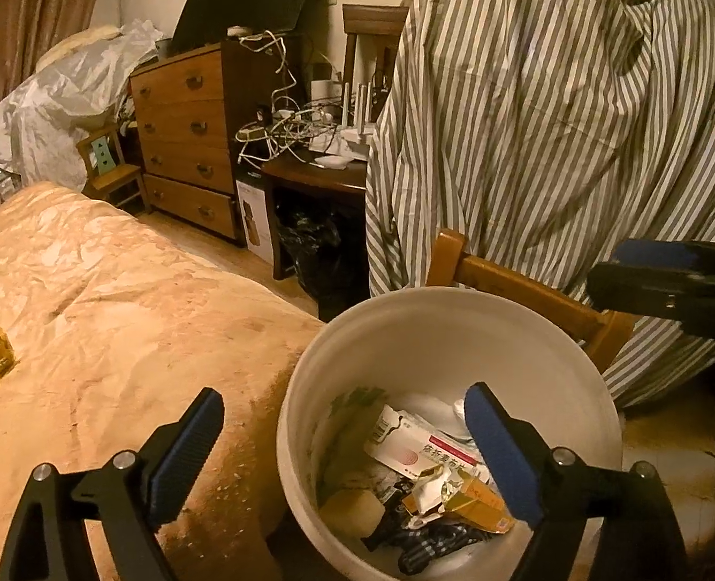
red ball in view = No.
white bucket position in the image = (x=449, y=299)
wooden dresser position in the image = (x=187, y=139)
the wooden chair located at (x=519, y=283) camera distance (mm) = 338
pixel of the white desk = Can't see any white desk.
